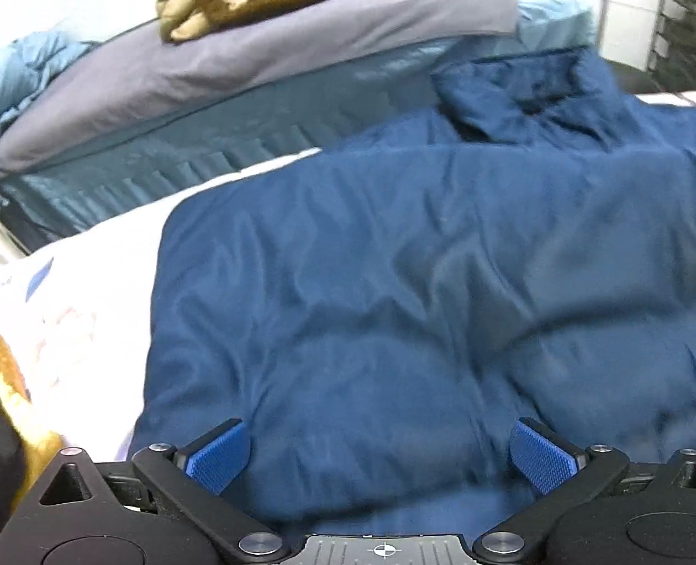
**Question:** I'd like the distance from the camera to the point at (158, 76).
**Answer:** It's roughly 681 mm from the lens.

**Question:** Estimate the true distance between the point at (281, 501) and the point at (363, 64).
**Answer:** They're about 641 mm apart.

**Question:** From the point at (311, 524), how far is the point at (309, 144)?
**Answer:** Around 710 mm, point to point.

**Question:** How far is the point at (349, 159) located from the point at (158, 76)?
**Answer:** Looks like 682 mm.

